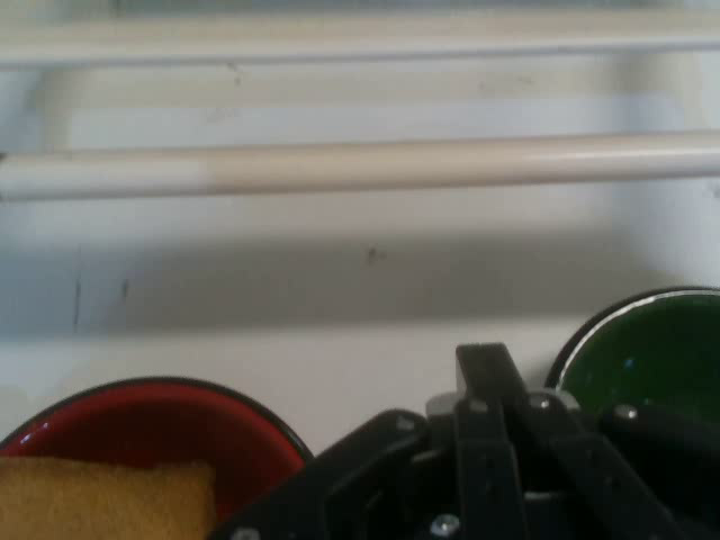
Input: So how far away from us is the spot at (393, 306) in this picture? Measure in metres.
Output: 0.377
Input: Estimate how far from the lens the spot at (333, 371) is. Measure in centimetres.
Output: 36.2
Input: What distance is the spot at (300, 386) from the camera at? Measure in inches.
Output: 14.1
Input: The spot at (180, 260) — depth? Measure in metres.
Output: 0.387
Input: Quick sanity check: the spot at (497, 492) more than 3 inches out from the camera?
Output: Yep.
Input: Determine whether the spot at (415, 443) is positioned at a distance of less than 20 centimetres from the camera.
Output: Yep.
